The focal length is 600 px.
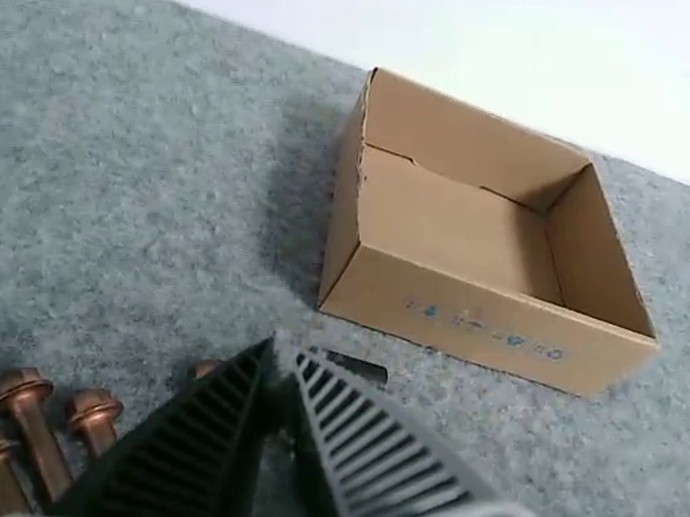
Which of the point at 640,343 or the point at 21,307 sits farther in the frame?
the point at 640,343

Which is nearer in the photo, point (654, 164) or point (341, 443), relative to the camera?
point (341, 443)

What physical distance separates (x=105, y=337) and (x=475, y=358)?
0.567 feet

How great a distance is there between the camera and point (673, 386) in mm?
352

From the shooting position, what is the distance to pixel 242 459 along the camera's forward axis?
0.326ft

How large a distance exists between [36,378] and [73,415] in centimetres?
1.8

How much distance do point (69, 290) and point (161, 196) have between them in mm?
72

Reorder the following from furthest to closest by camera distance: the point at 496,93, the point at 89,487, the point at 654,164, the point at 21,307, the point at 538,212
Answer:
1. the point at 654,164
2. the point at 496,93
3. the point at 538,212
4. the point at 21,307
5. the point at 89,487

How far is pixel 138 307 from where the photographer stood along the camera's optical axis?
245 millimetres

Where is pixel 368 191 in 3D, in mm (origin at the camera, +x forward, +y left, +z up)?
(359, -14, 41)

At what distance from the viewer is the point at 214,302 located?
0.262 m

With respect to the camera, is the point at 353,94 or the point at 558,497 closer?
the point at 558,497

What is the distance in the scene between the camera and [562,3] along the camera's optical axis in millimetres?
443

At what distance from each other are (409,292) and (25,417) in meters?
0.156

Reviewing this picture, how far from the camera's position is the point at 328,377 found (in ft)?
0.380

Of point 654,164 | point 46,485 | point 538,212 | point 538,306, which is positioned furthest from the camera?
point 654,164

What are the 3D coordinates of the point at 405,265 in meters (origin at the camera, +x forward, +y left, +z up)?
(0.252, -0.025, -0.003)

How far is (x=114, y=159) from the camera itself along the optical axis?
0.295 metres

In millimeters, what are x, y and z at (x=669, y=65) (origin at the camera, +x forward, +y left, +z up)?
(485, -255, 152)

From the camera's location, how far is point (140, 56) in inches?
14.17

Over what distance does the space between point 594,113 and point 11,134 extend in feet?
1.443

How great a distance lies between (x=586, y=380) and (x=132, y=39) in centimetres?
32.7

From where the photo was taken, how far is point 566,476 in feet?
0.910
